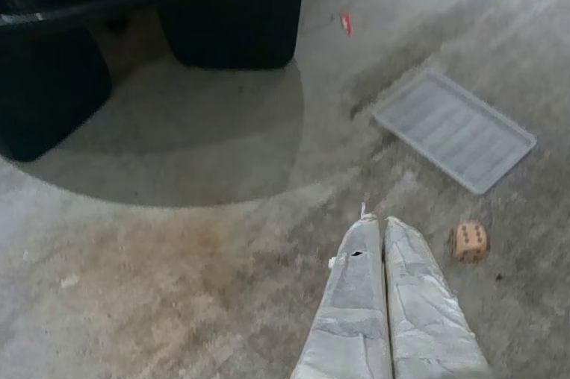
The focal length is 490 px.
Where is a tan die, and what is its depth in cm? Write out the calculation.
Position in the image: (470, 242)
Edge pixels: (469, 220), (469, 262)
Apparent size = 262 - 220 = 42 px
Real size ~ 7.0 cm
Depth = focal length * real size / apparent size = 490 * 7.0 / 42 = 81.7 cm
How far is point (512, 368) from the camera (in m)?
0.733
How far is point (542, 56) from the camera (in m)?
1.060
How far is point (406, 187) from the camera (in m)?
0.881
